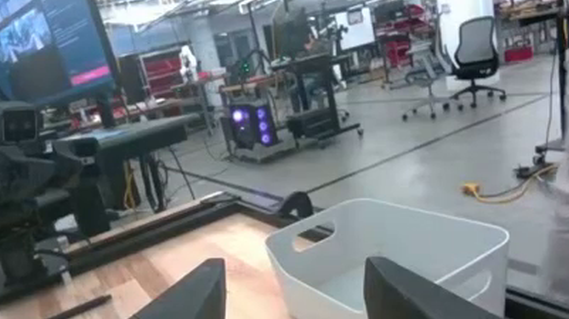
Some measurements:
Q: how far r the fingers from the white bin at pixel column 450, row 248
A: 35.5 centimeters.
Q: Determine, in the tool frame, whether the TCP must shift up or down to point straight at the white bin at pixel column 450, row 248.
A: Down.
